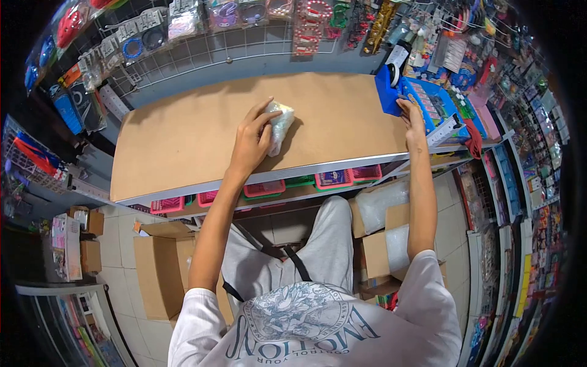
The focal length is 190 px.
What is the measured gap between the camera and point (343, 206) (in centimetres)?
68.1

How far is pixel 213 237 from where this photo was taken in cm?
31.4

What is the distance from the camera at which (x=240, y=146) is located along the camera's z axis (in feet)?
1.08

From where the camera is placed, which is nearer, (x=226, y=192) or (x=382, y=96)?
(x=226, y=192)

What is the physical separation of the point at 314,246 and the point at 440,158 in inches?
29.35

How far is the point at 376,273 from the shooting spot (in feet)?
2.26

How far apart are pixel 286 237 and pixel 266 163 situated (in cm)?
76.7

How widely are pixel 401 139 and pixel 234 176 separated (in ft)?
1.44

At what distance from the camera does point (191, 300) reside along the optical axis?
0.25 metres

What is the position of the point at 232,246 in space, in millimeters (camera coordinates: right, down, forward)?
(-174, 191, 563)

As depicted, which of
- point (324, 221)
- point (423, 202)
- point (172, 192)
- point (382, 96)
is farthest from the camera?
point (324, 221)

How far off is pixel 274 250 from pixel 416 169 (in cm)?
86.0

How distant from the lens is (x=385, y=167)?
25.72 inches

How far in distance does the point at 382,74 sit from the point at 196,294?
72.9 centimetres

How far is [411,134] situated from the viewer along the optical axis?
14.36 inches

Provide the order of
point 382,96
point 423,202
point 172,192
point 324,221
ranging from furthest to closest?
point 324,221
point 382,96
point 172,192
point 423,202

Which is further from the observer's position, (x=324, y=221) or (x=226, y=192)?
(x=324, y=221)

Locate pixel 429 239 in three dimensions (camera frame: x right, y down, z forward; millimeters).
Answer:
(291, 108, 293)

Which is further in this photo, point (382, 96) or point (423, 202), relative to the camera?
point (382, 96)

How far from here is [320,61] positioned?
48.0cm

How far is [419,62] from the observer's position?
15.19 inches

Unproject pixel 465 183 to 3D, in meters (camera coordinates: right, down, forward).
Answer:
(1.554, -0.024, 1.084)

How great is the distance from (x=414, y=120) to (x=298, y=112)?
29.1cm
